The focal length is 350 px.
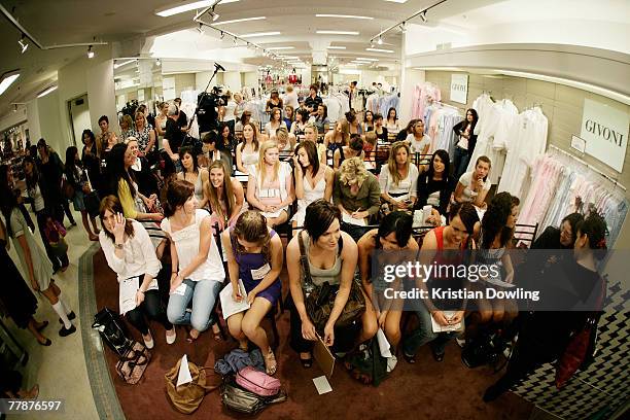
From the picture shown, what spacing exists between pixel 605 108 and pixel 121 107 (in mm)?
7841

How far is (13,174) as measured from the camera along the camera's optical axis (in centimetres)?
322

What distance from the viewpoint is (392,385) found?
110 inches

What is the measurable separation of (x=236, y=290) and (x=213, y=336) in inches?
30.8

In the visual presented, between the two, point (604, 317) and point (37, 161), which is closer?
point (604, 317)

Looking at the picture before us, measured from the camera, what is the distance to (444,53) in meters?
6.56

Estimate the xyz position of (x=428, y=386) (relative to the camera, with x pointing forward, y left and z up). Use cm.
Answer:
(280, -92, -142)

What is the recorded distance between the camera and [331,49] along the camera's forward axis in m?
15.1

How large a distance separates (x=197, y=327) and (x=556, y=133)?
16.3ft

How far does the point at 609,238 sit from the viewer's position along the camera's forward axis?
10.3 ft

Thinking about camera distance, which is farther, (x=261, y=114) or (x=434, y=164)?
(x=261, y=114)

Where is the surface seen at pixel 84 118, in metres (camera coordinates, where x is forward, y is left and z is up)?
(5.66, 3.75, 1.48)

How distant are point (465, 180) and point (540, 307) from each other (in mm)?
1998

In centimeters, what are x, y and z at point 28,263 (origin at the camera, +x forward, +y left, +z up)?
(290, 239, -44)

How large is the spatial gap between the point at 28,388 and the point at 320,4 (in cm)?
661

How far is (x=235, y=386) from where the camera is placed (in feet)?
8.59

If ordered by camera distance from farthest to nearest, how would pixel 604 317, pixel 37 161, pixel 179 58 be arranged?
pixel 179 58 > pixel 37 161 > pixel 604 317

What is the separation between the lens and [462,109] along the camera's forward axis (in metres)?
7.68

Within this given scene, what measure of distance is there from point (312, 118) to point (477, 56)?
3.97m

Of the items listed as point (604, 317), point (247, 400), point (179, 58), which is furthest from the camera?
point (179, 58)

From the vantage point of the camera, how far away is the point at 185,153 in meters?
4.12

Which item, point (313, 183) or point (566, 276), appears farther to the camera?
point (313, 183)

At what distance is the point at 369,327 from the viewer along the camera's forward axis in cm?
266
